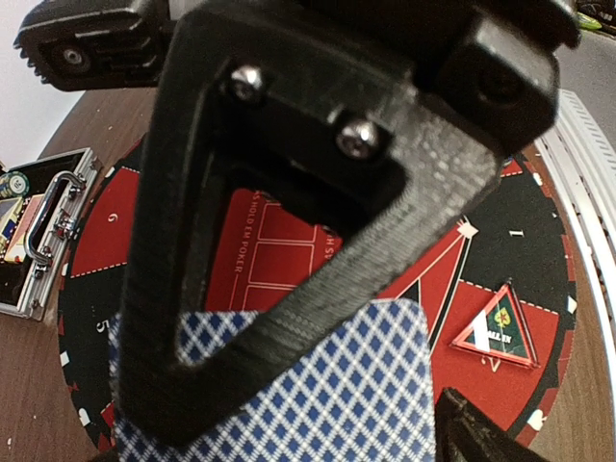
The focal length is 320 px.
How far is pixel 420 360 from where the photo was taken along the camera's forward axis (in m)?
0.058

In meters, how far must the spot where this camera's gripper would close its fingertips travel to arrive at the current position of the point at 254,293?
0.147

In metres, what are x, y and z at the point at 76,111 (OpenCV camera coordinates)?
(-0.428, -0.230, 0.436)

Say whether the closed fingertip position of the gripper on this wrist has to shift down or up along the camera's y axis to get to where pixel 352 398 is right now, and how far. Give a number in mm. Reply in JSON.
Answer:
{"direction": "up", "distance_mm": 23}

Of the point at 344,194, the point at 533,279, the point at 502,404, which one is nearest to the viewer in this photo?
the point at 344,194

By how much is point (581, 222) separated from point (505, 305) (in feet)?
0.437

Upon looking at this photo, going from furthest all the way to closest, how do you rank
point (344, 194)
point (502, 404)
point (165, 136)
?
point (502, 404) > point (344, 194) > point (165, 136)

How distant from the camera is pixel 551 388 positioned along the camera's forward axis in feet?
0.558

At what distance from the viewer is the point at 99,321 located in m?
0.229

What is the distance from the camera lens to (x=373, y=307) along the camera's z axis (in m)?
0.061

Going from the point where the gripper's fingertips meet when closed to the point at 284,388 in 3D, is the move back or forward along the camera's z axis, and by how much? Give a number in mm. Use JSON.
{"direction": "back", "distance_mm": 38}

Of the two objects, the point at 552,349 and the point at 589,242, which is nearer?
the point at 552,349

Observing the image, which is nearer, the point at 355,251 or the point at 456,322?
the point at 355,251

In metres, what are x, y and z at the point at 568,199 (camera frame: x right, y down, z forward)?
(0.244, -0.040, 0.248)

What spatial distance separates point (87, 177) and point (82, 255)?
103 millimetres

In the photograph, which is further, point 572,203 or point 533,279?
point 572,203

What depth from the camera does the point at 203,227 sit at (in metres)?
0.070

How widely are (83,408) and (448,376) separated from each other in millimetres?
279

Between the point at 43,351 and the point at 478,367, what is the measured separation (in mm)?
370

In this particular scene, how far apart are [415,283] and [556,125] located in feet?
0.932

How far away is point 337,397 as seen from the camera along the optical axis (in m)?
0.056

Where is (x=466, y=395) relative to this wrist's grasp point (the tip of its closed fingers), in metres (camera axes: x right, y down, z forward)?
(0.096, 0.047, 0.086)

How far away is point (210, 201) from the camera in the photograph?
0.073 meters

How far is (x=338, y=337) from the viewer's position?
0.194ft

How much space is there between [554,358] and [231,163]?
0.794ft

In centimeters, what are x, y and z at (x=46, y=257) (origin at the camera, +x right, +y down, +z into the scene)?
(-26.3, 1.6, 24.0)

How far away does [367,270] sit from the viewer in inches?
2.02
